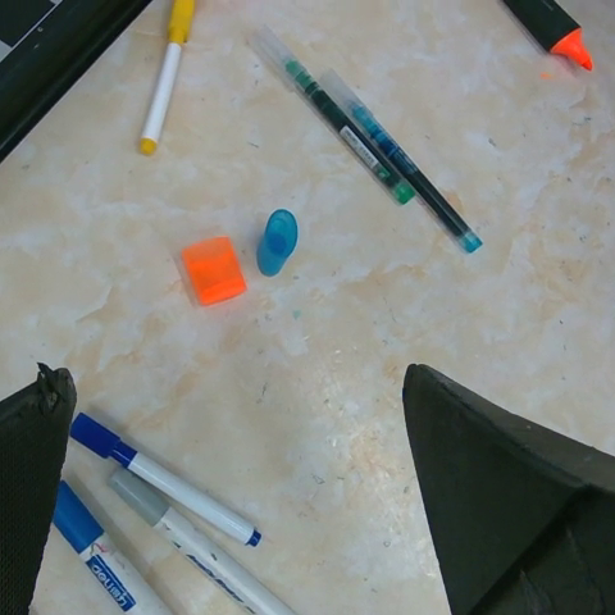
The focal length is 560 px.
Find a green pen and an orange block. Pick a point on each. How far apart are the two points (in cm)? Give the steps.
Green pen: at (268, 45), depth: about 34.9 cm
Orange block: at (212, 265), depth: about 28.9 cm
Offset across the image: about 14.8 cm
Depth offset = 34.9 - 28.9 = 6.0 cm
Straight-line distance = sqrt(offset across the image^2 + depth offset^2) = sqrt(14.8^2 + 6.0^2) = 16.0 cm
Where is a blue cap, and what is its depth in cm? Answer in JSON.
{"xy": [76, 524], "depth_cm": 24.6}
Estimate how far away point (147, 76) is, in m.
0.330
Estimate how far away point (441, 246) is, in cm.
32.8
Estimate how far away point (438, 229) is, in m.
0.331
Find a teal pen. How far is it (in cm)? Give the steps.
Location: (333, 83)
Opposite edges: (326, 75), (477, 249)
Size in the image = sqrt((477 - 326)^2 + (249 - 75)^2) = 230 px
Real size: about 14.1 cm
Depth = focal length * real size / size in the image = 560 * 14.1 / 230 = 34.3 cm
